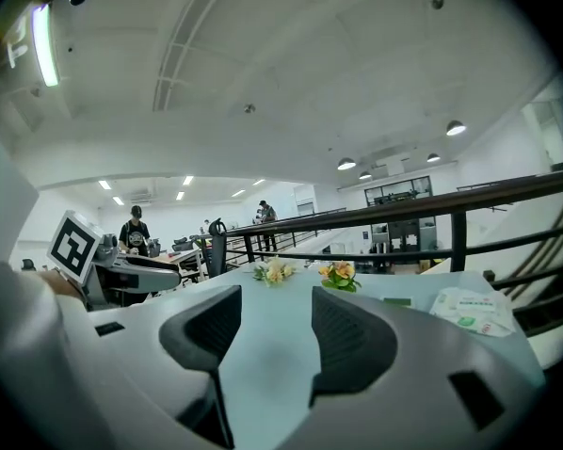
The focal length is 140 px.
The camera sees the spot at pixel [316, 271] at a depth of 27 inches.
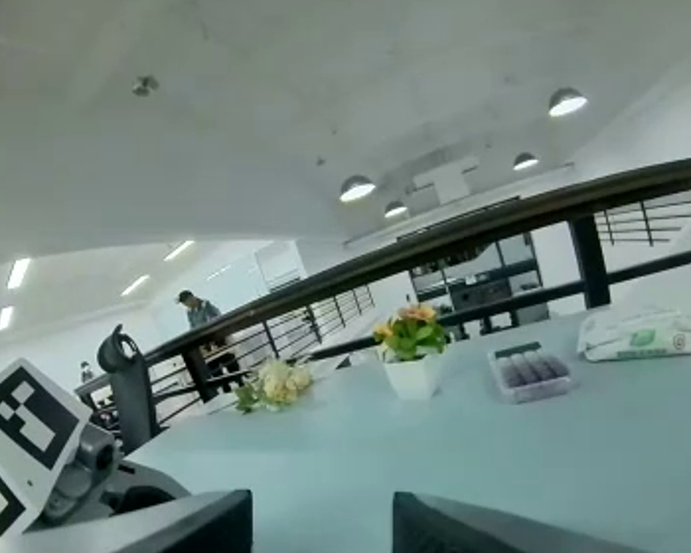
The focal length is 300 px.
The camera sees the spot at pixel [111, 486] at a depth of 5 inches.
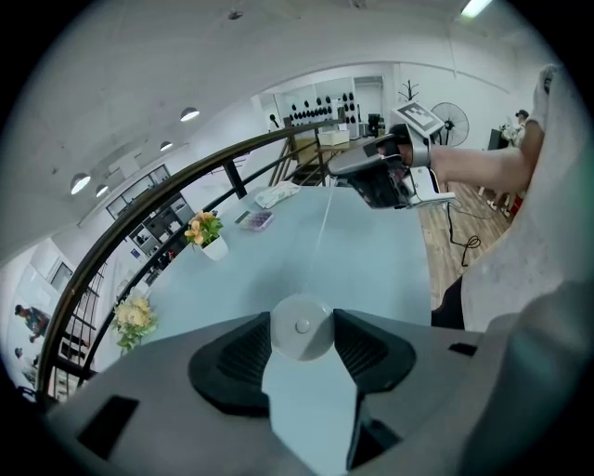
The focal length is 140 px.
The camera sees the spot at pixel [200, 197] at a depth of 184 inches.
